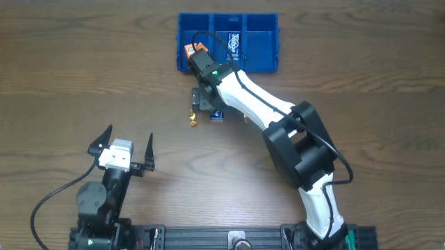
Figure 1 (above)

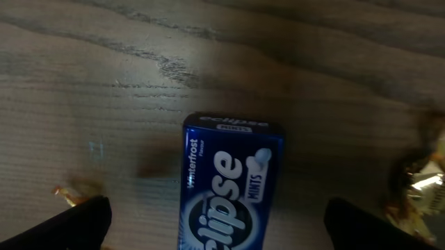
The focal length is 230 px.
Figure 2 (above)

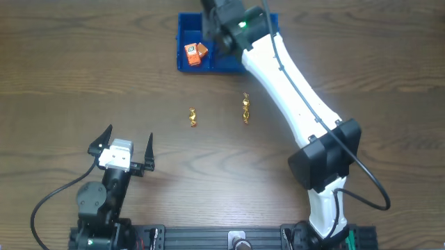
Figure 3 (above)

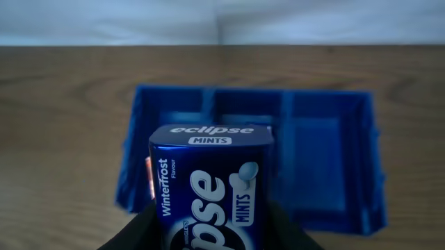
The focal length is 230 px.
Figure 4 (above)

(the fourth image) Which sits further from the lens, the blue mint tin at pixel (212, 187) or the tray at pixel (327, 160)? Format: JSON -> {"answer": "tray"}
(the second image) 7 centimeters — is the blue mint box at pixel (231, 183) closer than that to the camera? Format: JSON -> {"answer": false}
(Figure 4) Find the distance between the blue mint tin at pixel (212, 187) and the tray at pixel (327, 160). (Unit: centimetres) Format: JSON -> {"answer_cm": 30.9}
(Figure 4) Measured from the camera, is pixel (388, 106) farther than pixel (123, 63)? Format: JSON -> {"answer": false}
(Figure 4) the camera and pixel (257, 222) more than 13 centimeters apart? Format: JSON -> {"answer": false}
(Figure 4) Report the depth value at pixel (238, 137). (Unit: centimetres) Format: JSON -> {"answer_cm": 7.0}
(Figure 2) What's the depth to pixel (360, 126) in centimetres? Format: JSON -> {"answer_cm": 10.4}
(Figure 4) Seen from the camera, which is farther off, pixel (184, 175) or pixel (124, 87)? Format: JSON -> {"answer": "pixel (124, 87)"}
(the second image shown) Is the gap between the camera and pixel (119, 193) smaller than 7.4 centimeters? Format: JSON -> {"answer": false}
